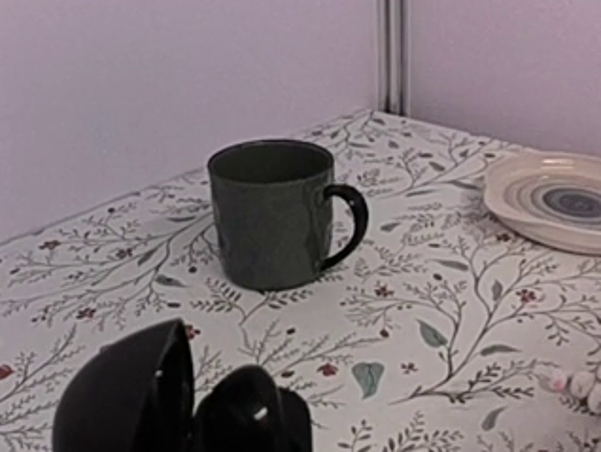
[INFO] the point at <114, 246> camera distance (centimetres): 53
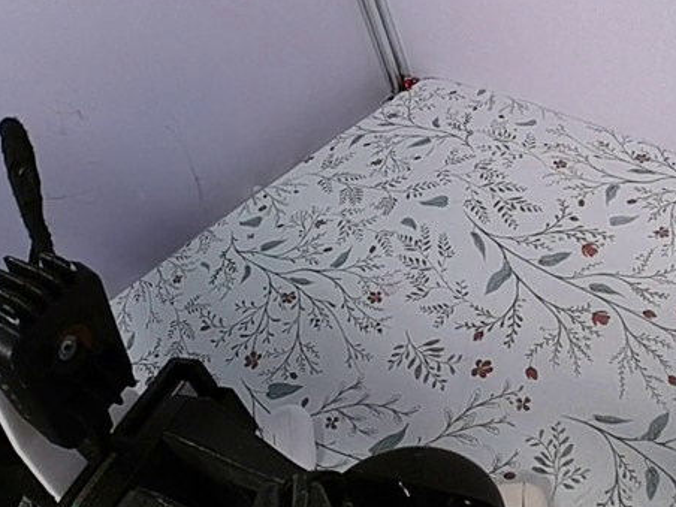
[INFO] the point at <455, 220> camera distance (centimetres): 51
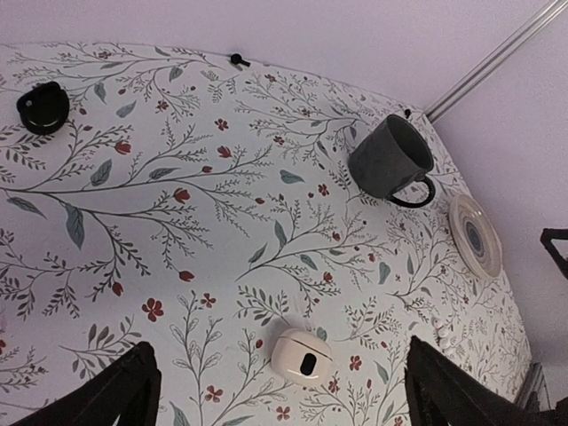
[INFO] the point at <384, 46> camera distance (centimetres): 47
